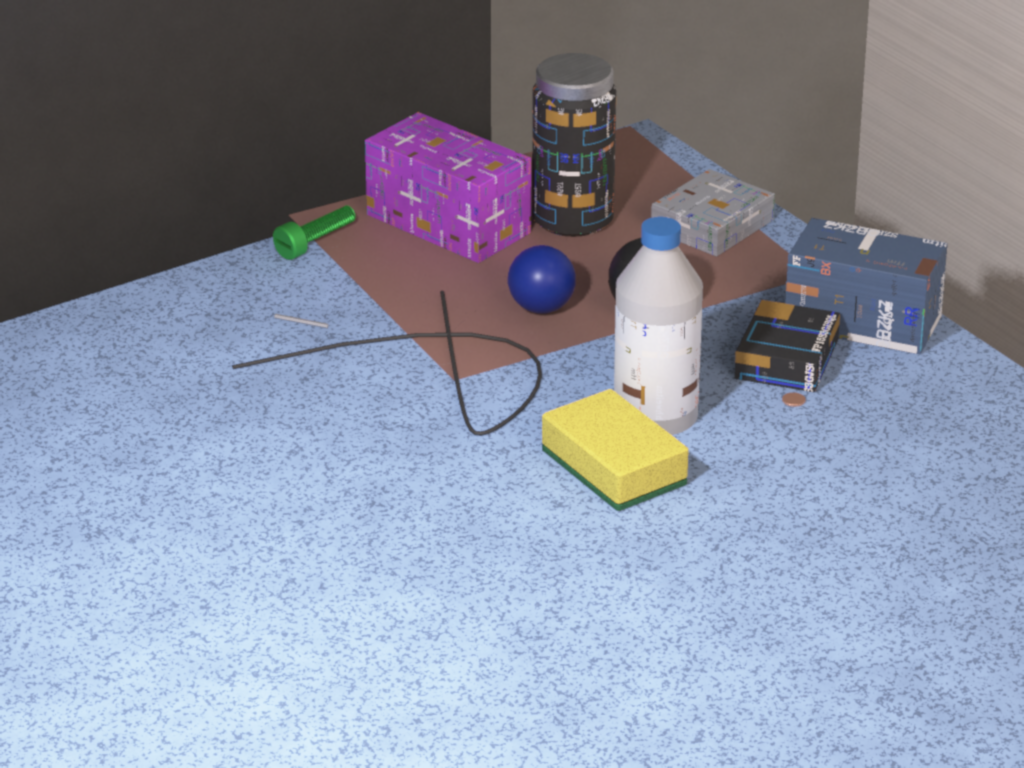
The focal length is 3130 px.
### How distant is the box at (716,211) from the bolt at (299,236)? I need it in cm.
About 36 centimetres.

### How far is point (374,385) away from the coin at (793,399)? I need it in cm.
About 34 centimetres.

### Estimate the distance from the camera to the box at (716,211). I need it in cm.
About 270 centimetres.

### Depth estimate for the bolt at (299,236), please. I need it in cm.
About 267 centimetres.

